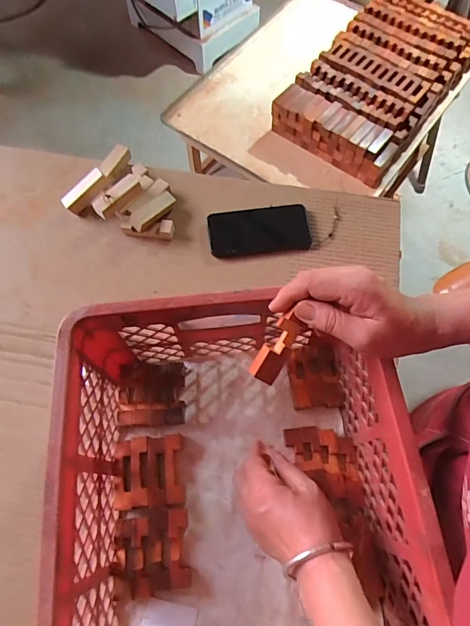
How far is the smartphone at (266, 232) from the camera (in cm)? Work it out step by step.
Edge pixels: (209, 239), (310, 226)
True size across the line of sight ≈ 16.2 cm
Size in pixels = √((310 − 209)² + (239 − 226)²) = 102 px
Focal length ≈ 410 px
Distance from the camera = focal length × true size ÷ size in pixels = 410 × 16.2 ÷ 102 = 65.1 cm
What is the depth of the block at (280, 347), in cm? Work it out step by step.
Edge pixels: (293, 308), (252, 376)
True size across the line of sight ≈ 7.3 cm
Size in pixels = √((293 − 252)² + (376 − 308)²) = 79 px
Distance from the camera = focal length × true size ÷ size in pixels = 410 × 7.3 ÷ 79 = 37.9 cm
